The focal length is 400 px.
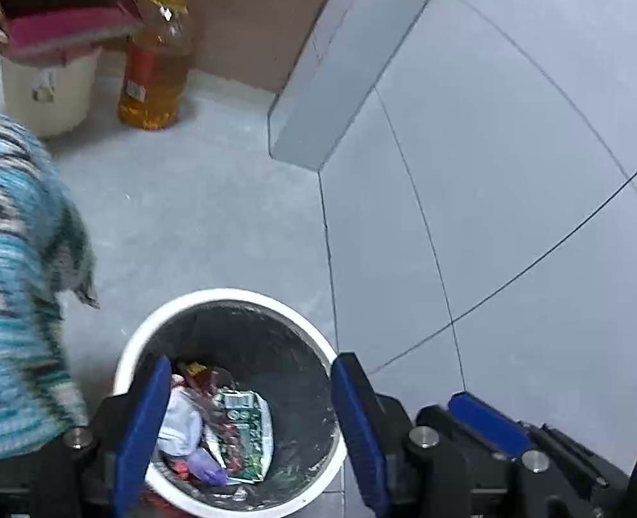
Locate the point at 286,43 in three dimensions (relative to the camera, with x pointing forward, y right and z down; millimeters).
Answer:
(928, -65, -565)

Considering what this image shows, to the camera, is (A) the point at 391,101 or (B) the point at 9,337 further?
(A) the point at 391,101

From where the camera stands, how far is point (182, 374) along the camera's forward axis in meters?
0.475

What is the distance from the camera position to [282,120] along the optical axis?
979 mm

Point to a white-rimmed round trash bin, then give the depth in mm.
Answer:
[308,333], 439 mm

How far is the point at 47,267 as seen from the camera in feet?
0.720

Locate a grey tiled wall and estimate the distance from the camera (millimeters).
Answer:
(546, 147), 411 millimeters

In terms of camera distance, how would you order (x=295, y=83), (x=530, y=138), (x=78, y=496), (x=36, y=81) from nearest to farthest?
(x=78, y=496) → (x=530, y=138) → (x=36, y=81) → (x=295, y=83)

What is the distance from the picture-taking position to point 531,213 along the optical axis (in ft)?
1.391

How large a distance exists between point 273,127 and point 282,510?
0.936 metres

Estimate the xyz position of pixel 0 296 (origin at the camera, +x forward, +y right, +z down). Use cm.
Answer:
(12.8, -13.4, 1.7)

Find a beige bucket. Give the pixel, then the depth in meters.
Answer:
(47, 92), 0.599 meters

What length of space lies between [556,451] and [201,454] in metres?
0.373

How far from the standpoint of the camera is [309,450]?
1.339 feet

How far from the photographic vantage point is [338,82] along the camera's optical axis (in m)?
0.845

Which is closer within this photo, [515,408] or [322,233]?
[515,408]

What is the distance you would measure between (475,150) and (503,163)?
66mm

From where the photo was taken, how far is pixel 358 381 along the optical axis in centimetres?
10.7

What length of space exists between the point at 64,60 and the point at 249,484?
2.547 ft

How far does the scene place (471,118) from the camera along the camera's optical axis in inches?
21.43
